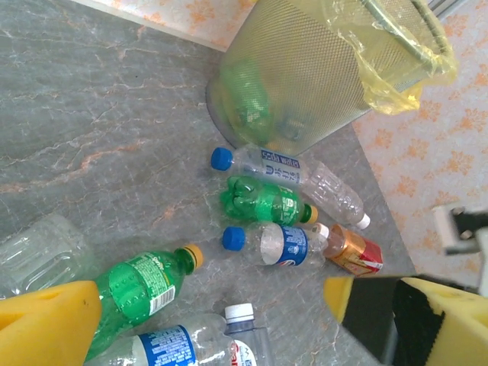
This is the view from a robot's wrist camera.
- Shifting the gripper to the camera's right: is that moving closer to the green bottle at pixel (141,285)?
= no
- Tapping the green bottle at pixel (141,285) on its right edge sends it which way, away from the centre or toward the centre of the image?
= away from the centre
